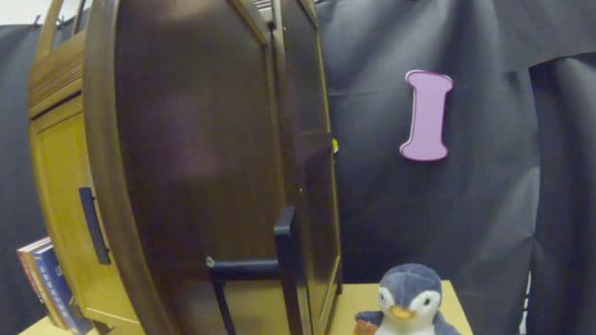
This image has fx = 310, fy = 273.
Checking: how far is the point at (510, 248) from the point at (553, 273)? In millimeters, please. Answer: Roughly 200 mm
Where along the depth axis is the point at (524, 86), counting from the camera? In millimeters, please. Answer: Roughly 748 mm
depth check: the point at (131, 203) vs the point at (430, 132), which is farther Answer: The point at (430, 132)
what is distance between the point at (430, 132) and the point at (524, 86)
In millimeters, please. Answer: Roughly 410 mm
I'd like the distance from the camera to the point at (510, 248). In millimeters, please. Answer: Roughly 771 mm
